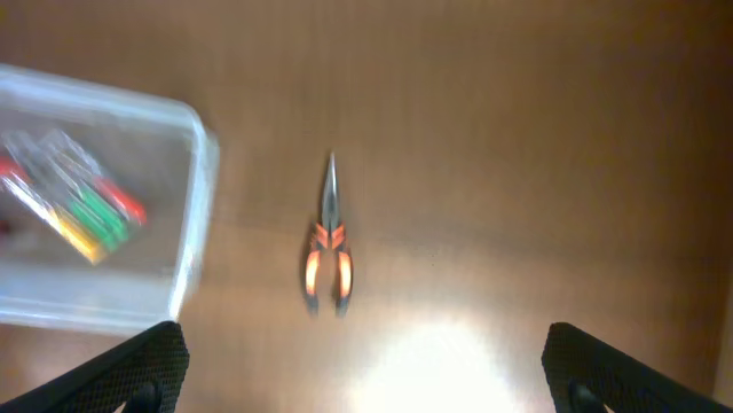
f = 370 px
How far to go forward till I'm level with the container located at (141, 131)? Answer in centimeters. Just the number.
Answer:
31.0
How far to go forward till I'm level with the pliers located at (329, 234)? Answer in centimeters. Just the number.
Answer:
28.7
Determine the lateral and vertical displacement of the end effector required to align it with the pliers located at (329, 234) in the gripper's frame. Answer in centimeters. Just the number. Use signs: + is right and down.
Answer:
[-3.9, 12.8]
